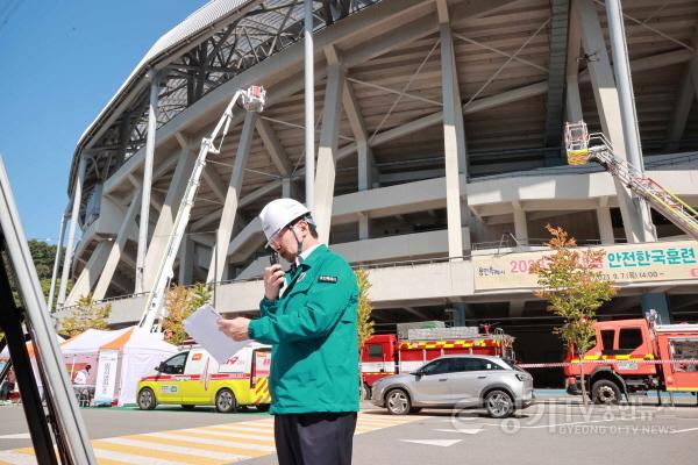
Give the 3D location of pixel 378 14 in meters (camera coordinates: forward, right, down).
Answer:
(29.70, 1.70, -12.50)

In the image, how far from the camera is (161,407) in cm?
1867

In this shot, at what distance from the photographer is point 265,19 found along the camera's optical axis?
39062 mm

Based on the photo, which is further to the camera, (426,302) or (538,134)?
(538,134)

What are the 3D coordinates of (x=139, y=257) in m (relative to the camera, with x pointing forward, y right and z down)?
(37.81, -15.31, 1.82)

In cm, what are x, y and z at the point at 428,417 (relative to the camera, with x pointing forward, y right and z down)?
(1316, 202, 471)

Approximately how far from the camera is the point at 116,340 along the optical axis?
808 inches

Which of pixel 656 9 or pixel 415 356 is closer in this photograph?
pixel 415 356

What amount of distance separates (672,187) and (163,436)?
26.0 m

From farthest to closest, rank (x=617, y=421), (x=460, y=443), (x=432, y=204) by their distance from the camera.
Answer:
(x=432, y=204)
(x=617, y=421)
(x=460, y=443)

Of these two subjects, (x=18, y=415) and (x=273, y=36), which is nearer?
(x=18, y=415)

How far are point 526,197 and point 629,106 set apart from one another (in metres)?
6.69

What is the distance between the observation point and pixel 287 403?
2320 mm

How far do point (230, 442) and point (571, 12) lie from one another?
2848cm

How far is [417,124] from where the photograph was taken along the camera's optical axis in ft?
119

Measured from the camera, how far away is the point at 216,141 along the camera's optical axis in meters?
41.3

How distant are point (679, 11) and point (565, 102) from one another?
7.74 m

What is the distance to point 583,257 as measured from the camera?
22.2 m

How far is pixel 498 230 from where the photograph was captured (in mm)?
34219

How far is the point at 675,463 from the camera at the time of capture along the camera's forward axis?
664 cm

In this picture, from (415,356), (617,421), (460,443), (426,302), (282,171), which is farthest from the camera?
(282,171)

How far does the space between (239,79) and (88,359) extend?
2118cm

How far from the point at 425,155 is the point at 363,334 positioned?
857 inches
